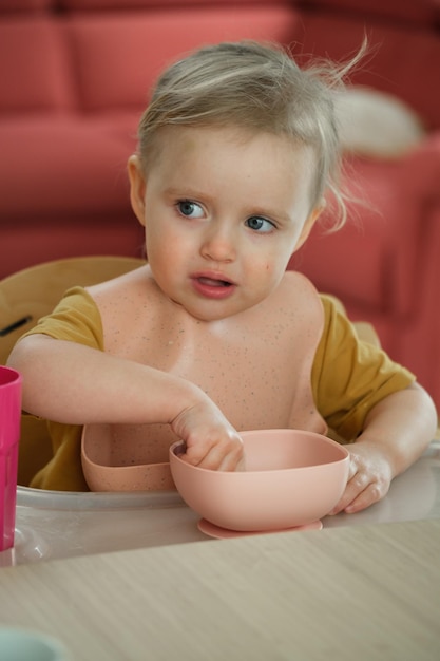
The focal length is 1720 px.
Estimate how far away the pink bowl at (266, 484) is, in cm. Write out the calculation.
Edge pixels: (174, 482), (349, 472)
True size ≈ 9.1 cm
Size in pixels = sqrt((349 - 174)^2 + (482 - 472)^2) = 175 px
Depth = focal length * true size / size in pixels = 1720 * 9.1 / 175 = 89.4 cm
